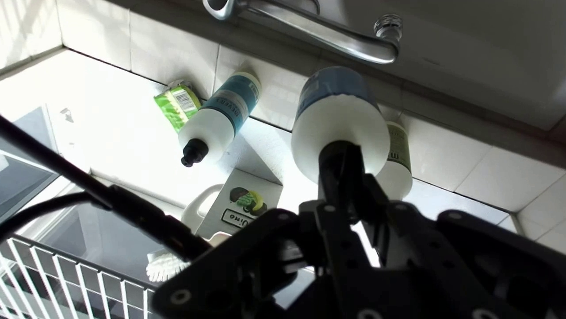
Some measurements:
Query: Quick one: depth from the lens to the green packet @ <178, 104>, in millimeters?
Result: 565 millimeters
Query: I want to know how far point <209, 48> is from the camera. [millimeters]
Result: 520 millimeters
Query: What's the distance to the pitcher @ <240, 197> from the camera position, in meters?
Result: 0.604 meters
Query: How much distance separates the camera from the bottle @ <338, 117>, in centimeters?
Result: 19.0 centimeters
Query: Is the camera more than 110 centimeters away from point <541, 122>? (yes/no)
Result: no
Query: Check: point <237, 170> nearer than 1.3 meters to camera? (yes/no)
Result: yes
